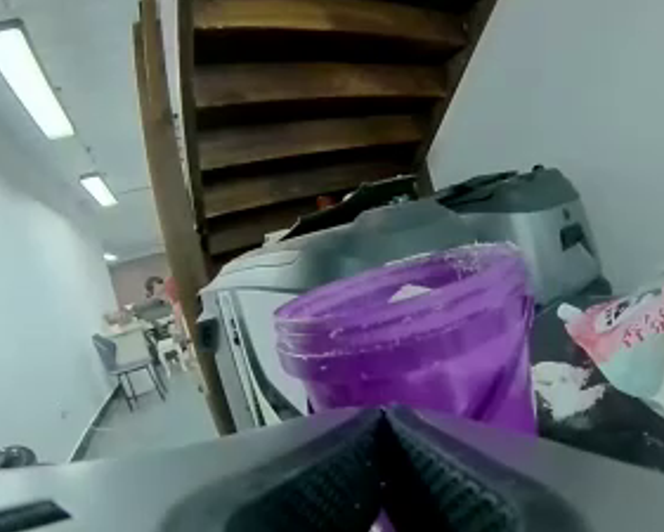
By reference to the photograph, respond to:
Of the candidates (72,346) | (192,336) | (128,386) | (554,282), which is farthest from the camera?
(128,386)

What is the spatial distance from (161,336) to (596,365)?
4.695m

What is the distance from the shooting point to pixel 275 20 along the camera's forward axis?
3.392 feet

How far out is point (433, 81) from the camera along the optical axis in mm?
1568

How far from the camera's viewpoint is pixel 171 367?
14.347ft

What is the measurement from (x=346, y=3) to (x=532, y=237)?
107.4 cm

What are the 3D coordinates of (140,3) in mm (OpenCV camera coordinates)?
(-978, -1227, 1406)

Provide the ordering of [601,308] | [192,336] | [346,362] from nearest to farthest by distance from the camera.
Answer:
[346,362] → [601,308] → [192,336]

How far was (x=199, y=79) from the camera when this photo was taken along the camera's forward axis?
115.3 cm

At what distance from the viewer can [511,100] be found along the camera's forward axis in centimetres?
132.6

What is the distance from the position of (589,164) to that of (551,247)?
49.7cm

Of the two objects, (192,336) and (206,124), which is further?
(192,336)

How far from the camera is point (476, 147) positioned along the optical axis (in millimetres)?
1588

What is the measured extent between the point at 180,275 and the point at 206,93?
0.792 meters

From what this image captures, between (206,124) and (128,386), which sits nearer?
(206,124)

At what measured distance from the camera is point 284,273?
0.600 metres

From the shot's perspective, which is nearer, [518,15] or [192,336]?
[518,15]

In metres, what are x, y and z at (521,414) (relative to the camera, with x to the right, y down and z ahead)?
(0.106, 0.089, 0.181)

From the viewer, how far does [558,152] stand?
121.5cm

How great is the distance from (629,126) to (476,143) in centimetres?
74.0

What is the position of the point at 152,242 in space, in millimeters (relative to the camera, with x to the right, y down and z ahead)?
(-2220, -263, 4280)

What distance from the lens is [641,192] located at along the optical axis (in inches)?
38.36

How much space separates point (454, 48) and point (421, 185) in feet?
2.694
